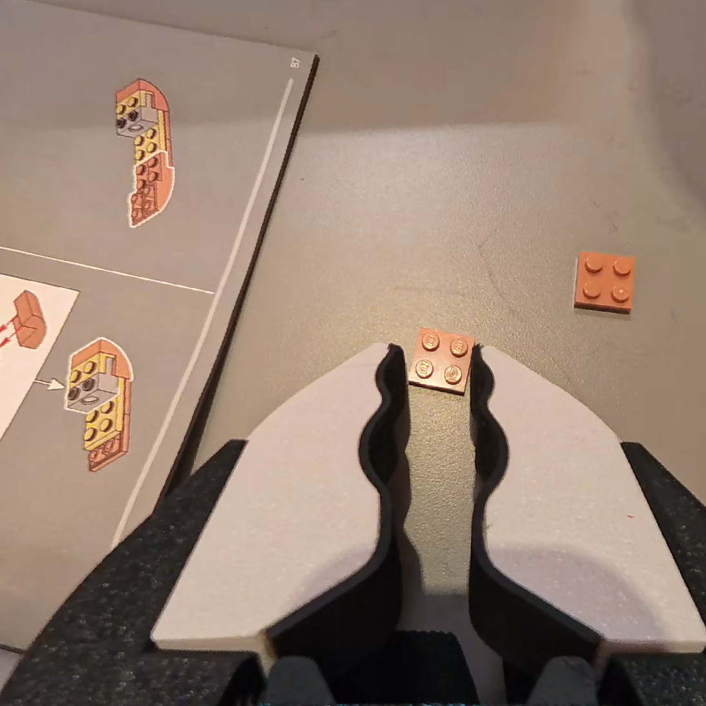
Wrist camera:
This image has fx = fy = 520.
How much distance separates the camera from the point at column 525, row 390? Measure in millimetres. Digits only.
103
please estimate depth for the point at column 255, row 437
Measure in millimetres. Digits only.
97
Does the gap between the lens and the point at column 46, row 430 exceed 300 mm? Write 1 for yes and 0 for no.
0
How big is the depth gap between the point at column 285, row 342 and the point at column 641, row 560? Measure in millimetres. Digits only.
90
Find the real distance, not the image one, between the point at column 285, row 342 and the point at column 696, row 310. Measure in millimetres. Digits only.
119
